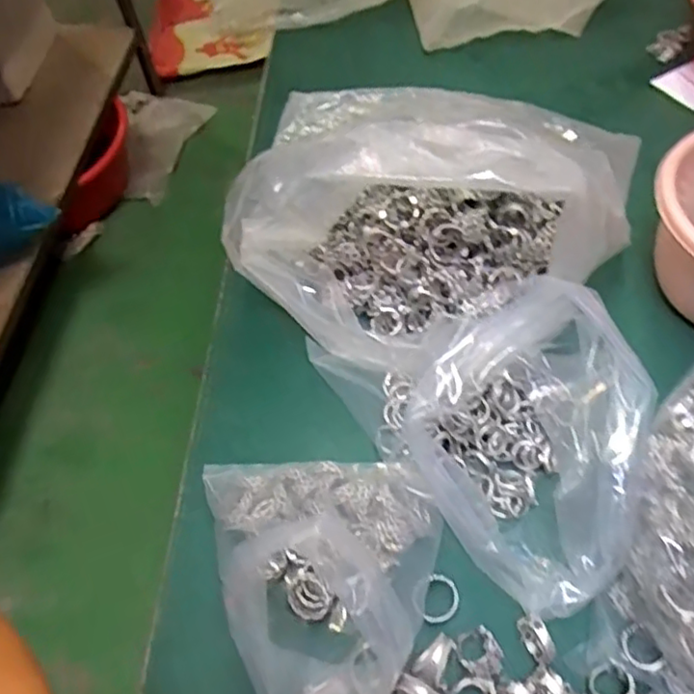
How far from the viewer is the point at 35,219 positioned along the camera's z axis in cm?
108.0

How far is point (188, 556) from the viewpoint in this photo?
0.375 meters

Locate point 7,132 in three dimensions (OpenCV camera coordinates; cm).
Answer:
(-56.8, -35.9, 107.9)

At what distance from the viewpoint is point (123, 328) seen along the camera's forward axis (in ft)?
4.664

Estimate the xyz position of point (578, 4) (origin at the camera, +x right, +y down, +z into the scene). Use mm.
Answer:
(215, -318, 599)

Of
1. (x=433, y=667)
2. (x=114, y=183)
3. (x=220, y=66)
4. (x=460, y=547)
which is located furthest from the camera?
(x=220, y=66)

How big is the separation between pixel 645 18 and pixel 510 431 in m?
0.443

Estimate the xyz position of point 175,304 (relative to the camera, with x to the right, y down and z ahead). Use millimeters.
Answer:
(-389, -97, 1467)

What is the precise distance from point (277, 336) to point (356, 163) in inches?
5.69

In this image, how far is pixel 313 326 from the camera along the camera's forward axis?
42.1cm

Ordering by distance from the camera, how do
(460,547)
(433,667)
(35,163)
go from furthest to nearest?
(35,163), (460,547), (433,667)

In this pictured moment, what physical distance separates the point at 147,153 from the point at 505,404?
1.161 m

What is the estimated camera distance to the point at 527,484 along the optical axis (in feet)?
1.185

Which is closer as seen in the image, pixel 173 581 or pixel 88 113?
pixel 173 581

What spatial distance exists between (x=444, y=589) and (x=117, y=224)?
121.8cm

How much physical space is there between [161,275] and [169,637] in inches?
46.69

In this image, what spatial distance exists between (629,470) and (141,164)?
1237 mm

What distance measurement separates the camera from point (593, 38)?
1.971 feet

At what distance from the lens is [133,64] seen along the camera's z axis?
1278 millimetres

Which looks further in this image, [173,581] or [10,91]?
[10,91]

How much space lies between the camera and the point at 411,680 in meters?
0.316

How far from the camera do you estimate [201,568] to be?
37.2 cm
